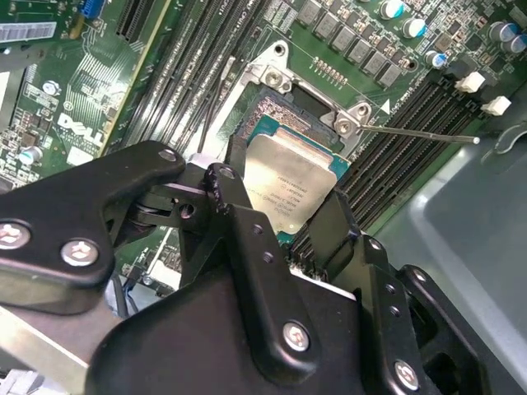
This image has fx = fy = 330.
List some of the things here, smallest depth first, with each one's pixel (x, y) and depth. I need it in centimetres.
- green motherboard: [26, 23], 12.0 cm
- green motherboard: [135, 71], 14.2 cm

